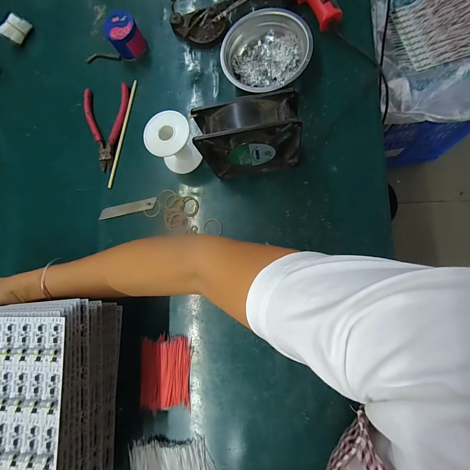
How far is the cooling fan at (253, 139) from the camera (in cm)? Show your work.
Edges: (192, 142), (302, 124)
Real size ≈ 14.2 cm
Apparent size = √((302 − 192)² + (142 − 124)²) = 111 px
Focal length ≈ 260 px
Distance = focal length × real size ÷ apparent size = 260 × 14.2 ÷ 111 = 33.3 cm
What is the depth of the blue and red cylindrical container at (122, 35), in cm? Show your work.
Edges: (112, 13), (137, 58)
Real size ≈ 8.7 cm
Apparent size = √((137 − 112)² + (58 − 13)²) = 51 px
Distance = focal length × real size ÷ apparent size = 260 × 8.7 ÷ 51 = 44.4 cm
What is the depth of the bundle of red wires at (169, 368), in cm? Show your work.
Edges: (164, 335), (162, 410)
Real size ≈ 10.7 cm
Apparent size = √((164 − 162)² + (410 − 335)²) = 75 px
Distance = focal length × real size ÷ apparent size = 260 × 10.7 ÷ 75 = 37.1 cm
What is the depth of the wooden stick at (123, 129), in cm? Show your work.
Edges: (136, 80), (109, 189)
Real size ≈ 18.8 cm
Apparent size = √((136 − 109)² + (189 − 80)²) = 112 px
Distance = focal length × real size ÷ apparent size = 260 × 18.8 ÷ 112 = 43.6 cm
